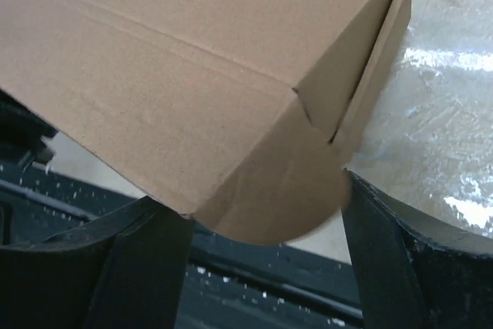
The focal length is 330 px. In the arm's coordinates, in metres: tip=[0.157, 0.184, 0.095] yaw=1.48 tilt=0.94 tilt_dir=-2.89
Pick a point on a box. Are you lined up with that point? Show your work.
Box: at (217, 64)
Where the gripper would land if it went straight down: (319, 163)
Gap right in the image ~ -0.002 m
Gap up in the image ~ 0.045 m
Image right, in the arm's axes = (cos(yaw), sin(yaw)) = (cos(1.48), sin(1.48)) = (0.091, 0.996)
Image up, in the arm's axes = (-sin(yaw), cos(yaw)) = (-0.996, 0.091)
Move = gap right * image right + gap up * image up = -0.002 * (0.091, 0.996) + 0.045 * (-0.996, 0.091) = (-0.045, 0.002) m
New position = tip + move = (0.157, 0.184) + (-0.045, 0.002) = (0.112, 0.186) m
Distance to move = sqrt((-0.045)**2 + 0.002**2) = 0.045 m
Lined up (within 0.02 m)? 0.045 >= 0.02, so no
